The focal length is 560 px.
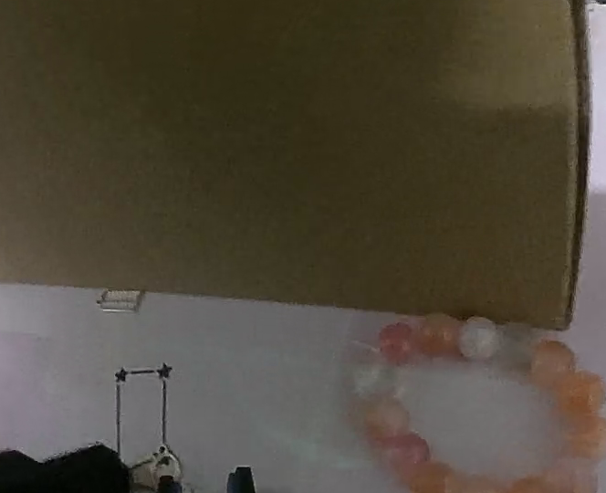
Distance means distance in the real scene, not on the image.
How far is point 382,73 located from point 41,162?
8.2cm

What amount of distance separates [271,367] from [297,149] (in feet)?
0.218

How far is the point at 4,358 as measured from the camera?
0.592ft

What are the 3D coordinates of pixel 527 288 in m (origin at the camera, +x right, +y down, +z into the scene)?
(0.047, 0.007, 0.111)

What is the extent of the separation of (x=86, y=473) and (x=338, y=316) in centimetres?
7.6

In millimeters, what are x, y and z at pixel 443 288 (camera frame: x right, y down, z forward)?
(31, 8, 122)

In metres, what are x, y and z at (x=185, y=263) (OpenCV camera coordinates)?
(-0.031, 0.004, 0.148)

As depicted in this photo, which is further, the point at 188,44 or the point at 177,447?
the point at 177,447

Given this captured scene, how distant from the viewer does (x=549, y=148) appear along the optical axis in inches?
3.10

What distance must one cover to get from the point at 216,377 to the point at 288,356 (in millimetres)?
21

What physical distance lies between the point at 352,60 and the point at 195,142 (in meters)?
0.037

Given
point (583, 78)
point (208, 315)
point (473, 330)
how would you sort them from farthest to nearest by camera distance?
point (208, 315), point (473, 330), point (583, 78)

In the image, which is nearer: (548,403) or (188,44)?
(188,44)

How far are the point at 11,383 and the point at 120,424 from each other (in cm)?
5.6

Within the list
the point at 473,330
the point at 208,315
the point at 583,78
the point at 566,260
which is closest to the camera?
the point at 583,78

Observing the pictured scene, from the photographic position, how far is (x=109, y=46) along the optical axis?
0.084m

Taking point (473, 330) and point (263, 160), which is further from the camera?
point (473, 330)

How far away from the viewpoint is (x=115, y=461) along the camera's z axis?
0.427ft

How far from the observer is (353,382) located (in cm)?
13.3

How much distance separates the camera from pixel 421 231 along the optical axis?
10.7cm

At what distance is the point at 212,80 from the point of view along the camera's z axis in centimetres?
8.7

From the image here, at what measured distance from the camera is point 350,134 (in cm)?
9.0

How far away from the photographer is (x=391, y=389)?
12.7 cm
